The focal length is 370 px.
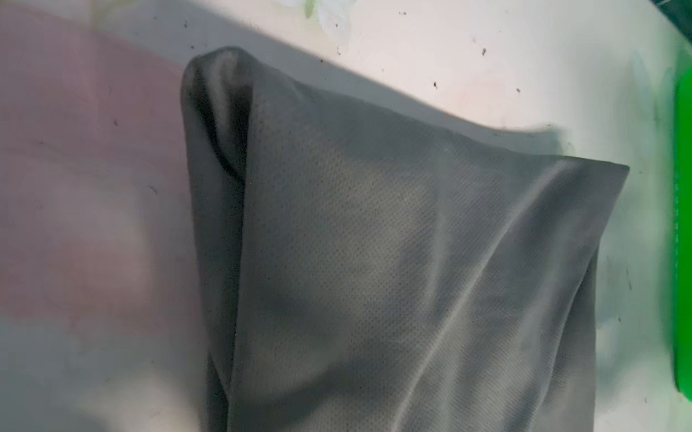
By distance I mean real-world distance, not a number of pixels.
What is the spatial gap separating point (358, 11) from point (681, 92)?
1.436ft

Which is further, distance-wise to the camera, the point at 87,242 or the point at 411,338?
the point at 411,338

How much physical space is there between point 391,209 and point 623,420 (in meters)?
0.345

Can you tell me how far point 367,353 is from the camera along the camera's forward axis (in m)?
0.119

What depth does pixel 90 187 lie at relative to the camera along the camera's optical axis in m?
0.098

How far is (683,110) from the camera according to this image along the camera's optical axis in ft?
1.425

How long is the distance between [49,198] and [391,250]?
9.9 cm

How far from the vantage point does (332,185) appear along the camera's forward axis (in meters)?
0.117

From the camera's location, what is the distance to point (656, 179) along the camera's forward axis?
418 millimetres

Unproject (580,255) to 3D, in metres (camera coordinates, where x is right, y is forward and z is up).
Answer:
(0.131, 0.221, -0.023)

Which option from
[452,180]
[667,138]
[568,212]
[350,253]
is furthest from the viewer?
[667,138]

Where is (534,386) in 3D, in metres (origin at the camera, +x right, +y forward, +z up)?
(0.093, 0.183, -0.080)

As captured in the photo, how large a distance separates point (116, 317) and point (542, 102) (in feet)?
0.887

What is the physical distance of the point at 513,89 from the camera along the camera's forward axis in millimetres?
244

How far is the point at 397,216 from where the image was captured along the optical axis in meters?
0.129

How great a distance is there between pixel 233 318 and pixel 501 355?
4.91 inches

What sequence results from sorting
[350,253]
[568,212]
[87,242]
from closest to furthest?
[87,242] → [350,253] → [568,212]

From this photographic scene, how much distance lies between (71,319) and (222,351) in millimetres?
42

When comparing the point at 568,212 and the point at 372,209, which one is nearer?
the point at 372,209

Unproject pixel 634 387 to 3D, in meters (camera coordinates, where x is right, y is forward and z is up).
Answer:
(0.265, 0.346, -0.149)

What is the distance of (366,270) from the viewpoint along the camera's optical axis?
0.396 ft

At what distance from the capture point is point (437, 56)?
0.656ft

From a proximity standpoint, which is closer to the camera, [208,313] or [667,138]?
[208,313]
